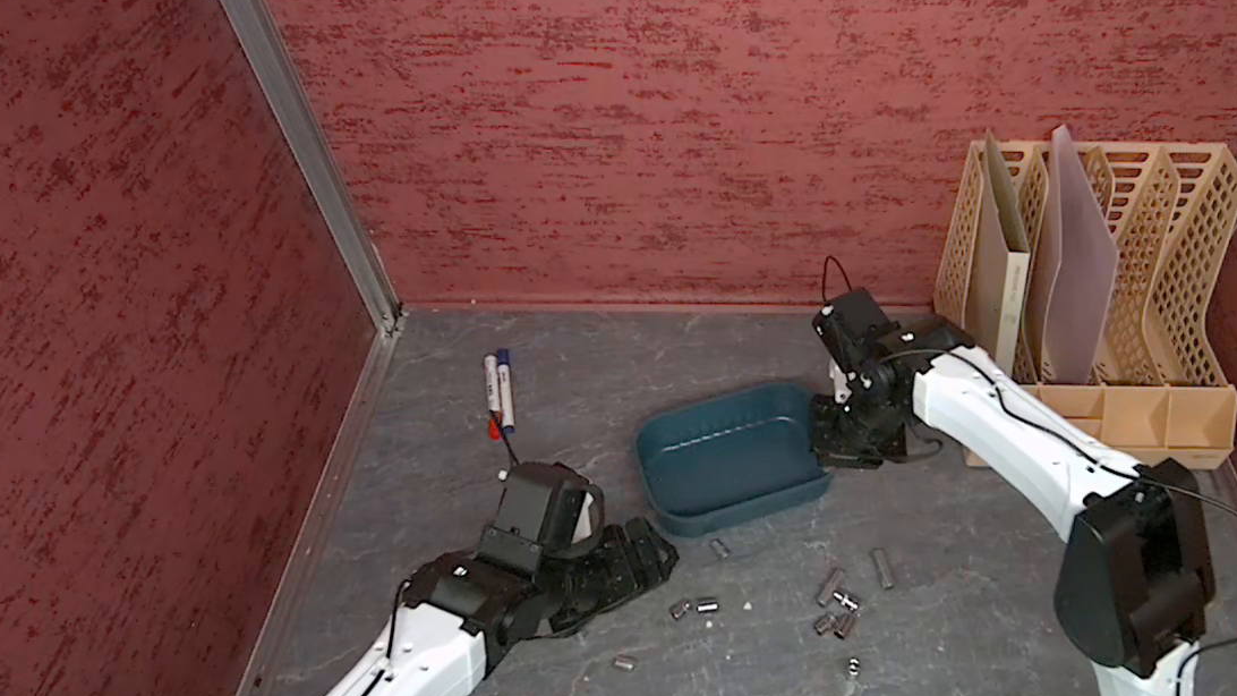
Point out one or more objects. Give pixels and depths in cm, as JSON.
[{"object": "grey translucent folder", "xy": [1075, 290], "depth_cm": 105.0}]
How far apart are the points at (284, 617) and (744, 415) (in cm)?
60.4
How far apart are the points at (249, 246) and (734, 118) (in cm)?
58.2
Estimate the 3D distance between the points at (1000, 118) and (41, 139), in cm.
96.3
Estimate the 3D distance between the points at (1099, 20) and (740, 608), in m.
0.779
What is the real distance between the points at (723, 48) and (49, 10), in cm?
61.2
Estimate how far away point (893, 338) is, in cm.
69.3
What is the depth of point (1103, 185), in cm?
102.8
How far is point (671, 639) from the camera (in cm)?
91.2
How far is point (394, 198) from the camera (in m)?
1.119
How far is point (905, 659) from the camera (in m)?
0.899
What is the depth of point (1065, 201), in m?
1.014
